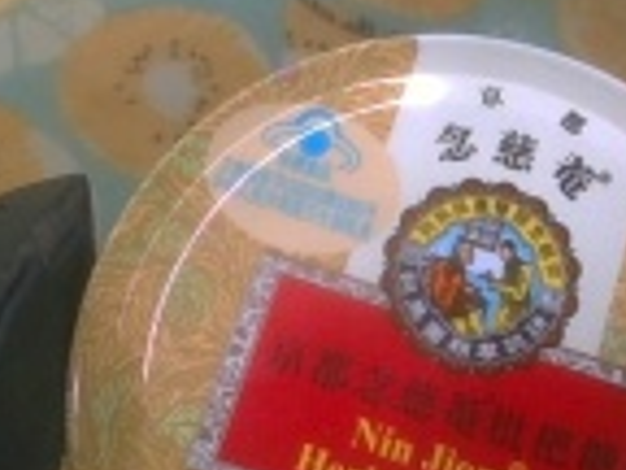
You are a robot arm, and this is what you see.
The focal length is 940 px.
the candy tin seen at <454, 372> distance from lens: 0.072m.
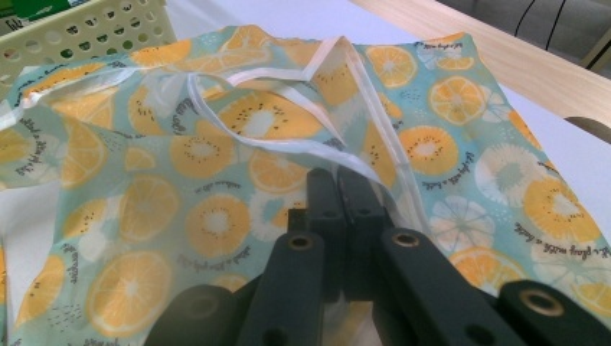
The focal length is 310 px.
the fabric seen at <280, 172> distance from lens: 0.166m.
